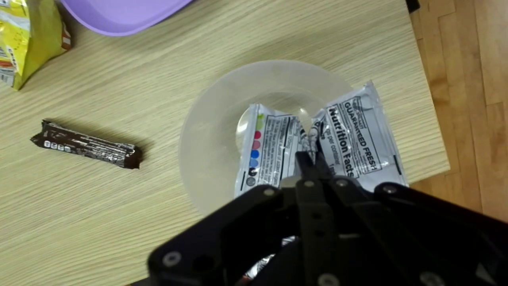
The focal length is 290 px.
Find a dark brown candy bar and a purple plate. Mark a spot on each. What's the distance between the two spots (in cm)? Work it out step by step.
Dark brown candy bar: pixel (57, 138), depth ≈ 36.2 cm
Purple plate: pixel (117, 18), depth ≈ 33.7 cm
Offset in the image plane ≈ 16.4 cm
Depth offset = 36.2 - 33.7 = 2.5 cm
Distance = √(offset in the image plane² + depth offset²) = √(16.4² + 2.5²) = 16.6 cm
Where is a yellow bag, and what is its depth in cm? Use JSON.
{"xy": [34, 34], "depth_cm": 28.1}
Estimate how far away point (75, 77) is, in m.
0.36
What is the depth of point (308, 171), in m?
0.14
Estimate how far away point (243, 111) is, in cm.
35.6
